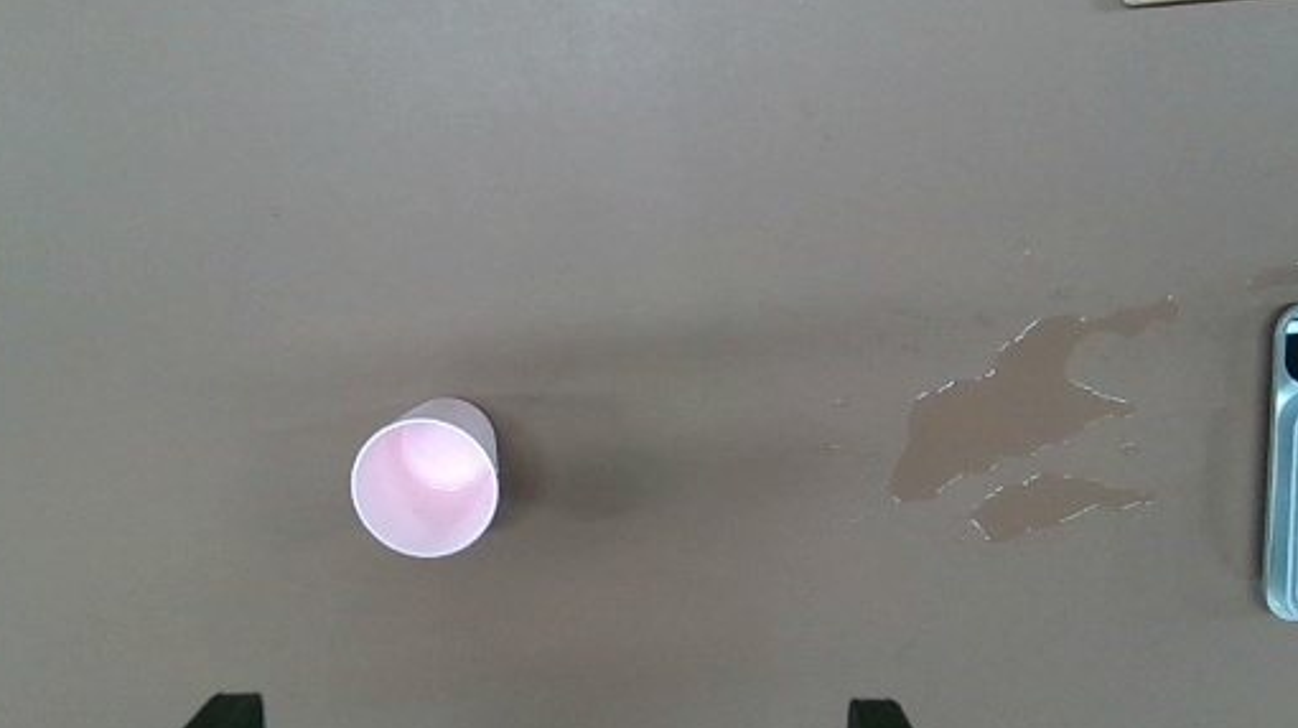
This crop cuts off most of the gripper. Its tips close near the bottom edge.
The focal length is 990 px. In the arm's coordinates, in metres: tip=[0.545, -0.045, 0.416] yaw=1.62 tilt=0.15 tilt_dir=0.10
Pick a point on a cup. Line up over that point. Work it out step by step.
Cup: pixel (426, 474)
Going straight down, the gripper lands at: (599, 281)
Error right in the image ≈ -0.106 m
Error up in the image ≈ -0.111 m
Image right, in the arm's axes = (cos(yaw), sin(yaw)) = (cos(1.62), sin(1.62)) = (-0.049, 0.999)
Image up, in the arm's axes = (-sin(yaw), cos(yaw)) = (-0.999, -0.049)
Move = error right · image right + error up · image up = -0.106 · (-0.049, 0.999) + (-0.111) · (-0.999, -0.049) = (0.116, -0.100) m
Goal = tip + move = (0.545, -0.045) + (0.116, -0.100) = (0.661, -0.145) m
Distance to move = √(0.116² + (-0.100)²) = 0.153 m
Lined up before moving (within 0.02 m)? 0.153 ≥ 0.02, so no
